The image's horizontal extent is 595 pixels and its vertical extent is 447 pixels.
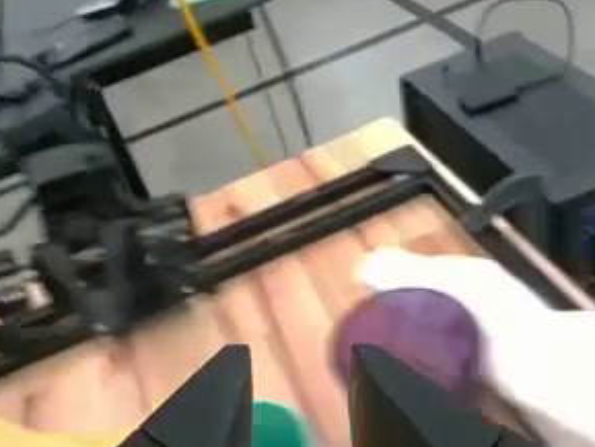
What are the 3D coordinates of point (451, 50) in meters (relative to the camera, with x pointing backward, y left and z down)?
(-2.907, -0.646, -0.730)

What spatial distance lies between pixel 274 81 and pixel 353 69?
13.90 inches

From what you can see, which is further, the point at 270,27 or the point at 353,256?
the point at 270,27

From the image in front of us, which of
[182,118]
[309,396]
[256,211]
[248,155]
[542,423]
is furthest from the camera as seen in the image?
[182,118]

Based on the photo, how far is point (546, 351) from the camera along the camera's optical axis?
15.65 inches

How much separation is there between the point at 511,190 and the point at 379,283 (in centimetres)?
30.1

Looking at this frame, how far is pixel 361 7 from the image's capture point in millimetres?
3441

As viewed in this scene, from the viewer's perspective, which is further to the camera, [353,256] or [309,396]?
[353,256]

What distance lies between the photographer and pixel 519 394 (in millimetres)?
399

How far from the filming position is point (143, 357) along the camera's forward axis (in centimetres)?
72.0

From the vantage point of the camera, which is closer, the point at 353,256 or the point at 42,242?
the point at 42,242

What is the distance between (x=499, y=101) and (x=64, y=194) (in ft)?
3.06

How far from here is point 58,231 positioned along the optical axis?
0.53 m

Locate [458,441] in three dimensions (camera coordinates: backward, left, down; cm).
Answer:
(-7.3, -1.7, 2.4)

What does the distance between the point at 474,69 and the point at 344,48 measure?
184.9 cm

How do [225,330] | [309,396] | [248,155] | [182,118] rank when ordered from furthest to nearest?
[182,118] > [248,155] > [225,330] > [309,396]

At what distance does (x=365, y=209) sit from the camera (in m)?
0.81

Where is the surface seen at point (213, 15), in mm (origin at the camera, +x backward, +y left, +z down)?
(-1054, 135, -327)

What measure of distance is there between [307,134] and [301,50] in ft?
2.47

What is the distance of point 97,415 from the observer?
2.197ft

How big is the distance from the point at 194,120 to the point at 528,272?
238.7 centimetres

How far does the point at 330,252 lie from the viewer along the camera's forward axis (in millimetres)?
787

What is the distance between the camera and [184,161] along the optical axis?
267.6 cm
